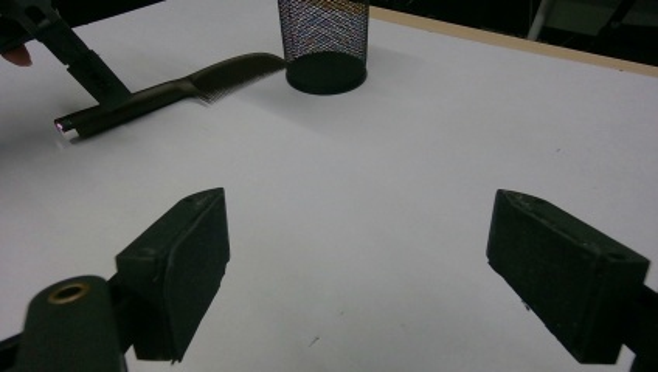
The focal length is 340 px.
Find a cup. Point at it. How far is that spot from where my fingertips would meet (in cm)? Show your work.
Where the fingertips would meet: at (354, 211), depth ~ 11.2 cm
Cup: at (323, 24), depth ~ 27.5 cm
Forward = object depth - fingertip depth = 27.5 - 11.2 = 16.3 cm
Right of the fingertips ~ -1.2 cm
Down from the fingertips ~ -14.1 cm
Total distance = sqrt(forward**2 + right**2 + down**2) = sqrt(16.3**2 + (-1.2)**2 + (-14.1)**2) = 21.6 cm
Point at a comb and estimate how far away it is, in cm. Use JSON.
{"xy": [232, 73], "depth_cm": 35.1}
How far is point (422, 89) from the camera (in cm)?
32.3
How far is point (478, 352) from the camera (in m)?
0.156
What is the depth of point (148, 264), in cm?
6.1
